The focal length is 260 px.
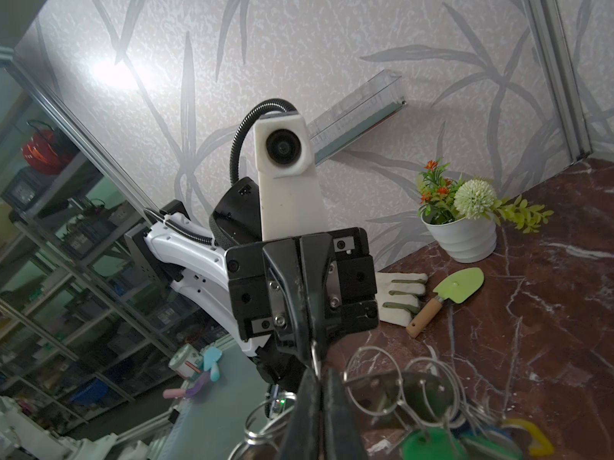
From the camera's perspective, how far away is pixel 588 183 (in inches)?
19.57

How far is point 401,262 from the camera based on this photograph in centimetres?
67.6

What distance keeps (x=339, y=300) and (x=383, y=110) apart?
1.523ft

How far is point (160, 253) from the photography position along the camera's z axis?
1.253 ft

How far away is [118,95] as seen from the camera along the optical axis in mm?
684

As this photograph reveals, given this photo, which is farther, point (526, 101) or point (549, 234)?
point (526, 101)

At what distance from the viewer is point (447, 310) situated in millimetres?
482

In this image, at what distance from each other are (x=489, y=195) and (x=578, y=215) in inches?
7.97

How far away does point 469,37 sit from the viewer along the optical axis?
21.77 inches

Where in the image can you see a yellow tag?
(533,434)

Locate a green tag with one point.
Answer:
(426, 444)

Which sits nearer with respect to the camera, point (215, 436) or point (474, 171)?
point (215, 436)

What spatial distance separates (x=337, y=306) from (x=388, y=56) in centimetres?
61.4

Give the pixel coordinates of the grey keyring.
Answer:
(394, 386)

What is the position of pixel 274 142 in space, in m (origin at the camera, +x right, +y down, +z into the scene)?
(-0.019, -0.049, 0.157)

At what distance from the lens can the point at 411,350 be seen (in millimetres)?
465

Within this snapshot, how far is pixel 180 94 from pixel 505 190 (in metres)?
0.87

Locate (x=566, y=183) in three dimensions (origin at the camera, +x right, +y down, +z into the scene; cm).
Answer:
(55.7, -9.3, 53.0)

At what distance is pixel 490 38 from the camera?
21.61 inches

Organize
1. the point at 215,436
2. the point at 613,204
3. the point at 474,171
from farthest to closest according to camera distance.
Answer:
the point at 474,171 → the point at 215,436 → the point at 613,204
